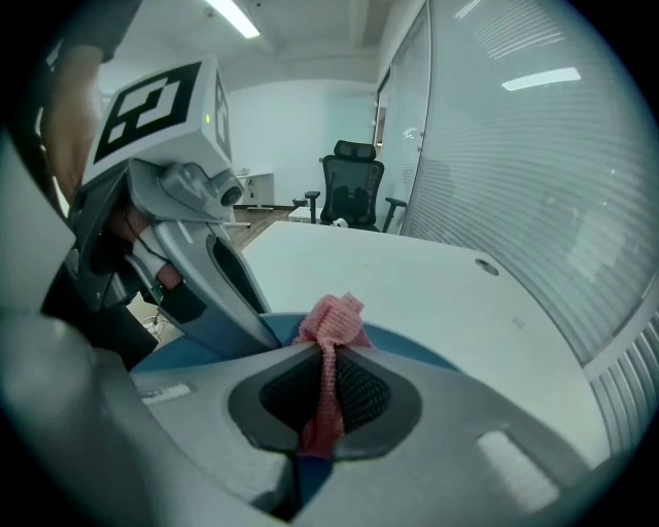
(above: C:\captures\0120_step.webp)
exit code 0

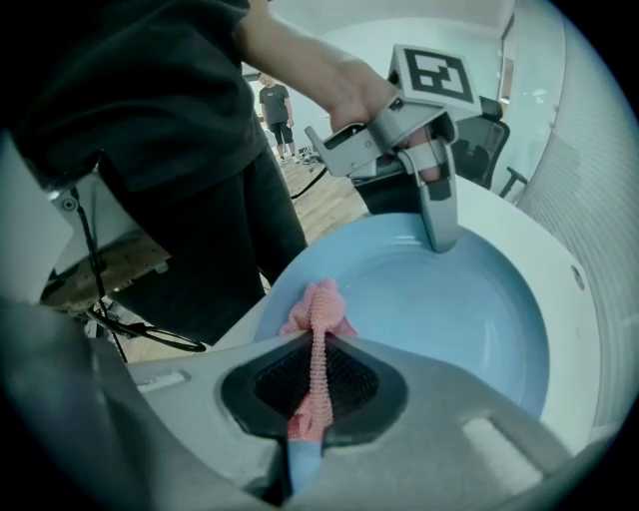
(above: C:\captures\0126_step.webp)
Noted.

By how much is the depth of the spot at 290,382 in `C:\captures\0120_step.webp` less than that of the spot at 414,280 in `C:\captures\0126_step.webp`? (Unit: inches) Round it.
3 in
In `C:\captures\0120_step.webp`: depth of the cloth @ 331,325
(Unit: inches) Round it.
4 in
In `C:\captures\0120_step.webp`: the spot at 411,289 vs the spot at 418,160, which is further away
the spot at 418,160
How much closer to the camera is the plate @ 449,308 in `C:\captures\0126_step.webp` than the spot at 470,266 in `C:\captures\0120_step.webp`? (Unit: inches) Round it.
6 in
